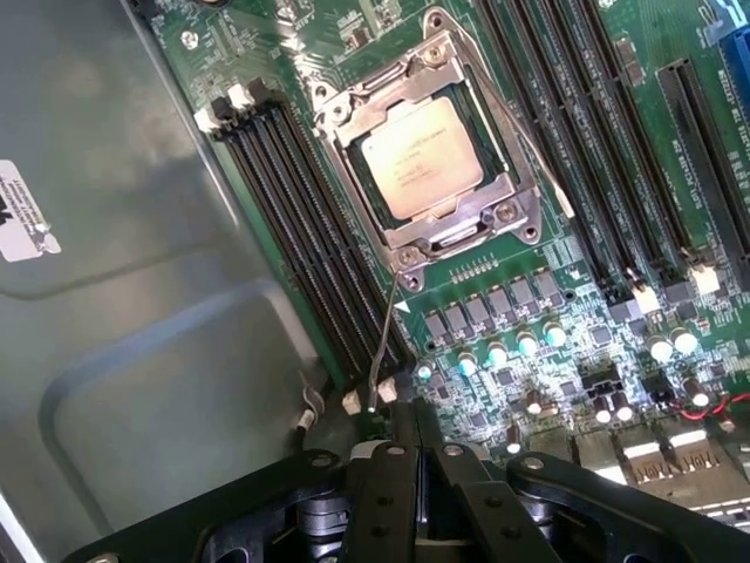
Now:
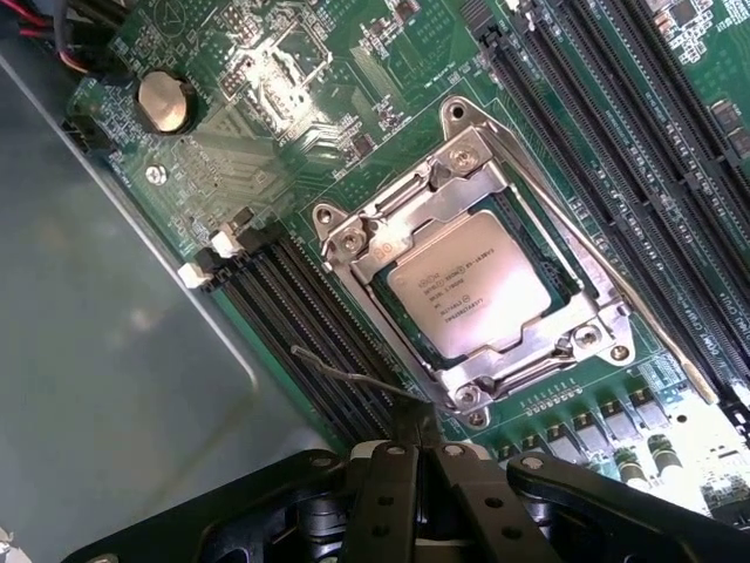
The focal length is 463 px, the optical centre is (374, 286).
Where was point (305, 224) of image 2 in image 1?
[304, 98]
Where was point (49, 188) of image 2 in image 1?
[103, 23]
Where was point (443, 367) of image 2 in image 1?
[392, 227]
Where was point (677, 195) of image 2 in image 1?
[584, 104]
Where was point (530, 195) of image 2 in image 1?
[479, 91]
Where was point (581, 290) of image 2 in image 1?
[506, 171]
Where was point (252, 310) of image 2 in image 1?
[247, 165]
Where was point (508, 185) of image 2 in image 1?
[464, 80]
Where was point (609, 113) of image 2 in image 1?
[546, 37]
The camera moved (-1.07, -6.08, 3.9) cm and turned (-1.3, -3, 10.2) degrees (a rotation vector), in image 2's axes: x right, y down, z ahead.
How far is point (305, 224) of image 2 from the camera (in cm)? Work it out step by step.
In image 1: (304, 98)
Lens distortion: small
Without the rotation = (304, 98) rotated by (1.3, 3, -10.2) degrees = (295, 101)
Disparity in y = 101 - 224 = -123 px
Pixels from centre = 101 - 286 = -185 px
Depth = (focal length * move down - pixels from centre * move ahead) / disparity = (463 * (-6.08) - (-185) * 3.9) / (-123) = (-2815.04 - (-721.5)) / (-123) = -2093.54 / (-123) = 17.0 cm
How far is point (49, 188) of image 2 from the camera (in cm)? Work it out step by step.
In image 1: (103, 23)
Lens distortion: small
Without the rotation = (103, 23) rotated by (1.3, 3, -10.2) degrees = (90, 67)
Disparity in y = 67 - 188 = -121 px
Pixels from centre = 67 - 286 = -219 px
Depth = (focal length * move down - pixels from centre * move ahead) / disparity = (463 * (-6.08) - (-219) * 3.9) / (-121) = (-2815.04 - (-854.1)) / (-121) = -1960.94 / (-121) = 16.2 cm
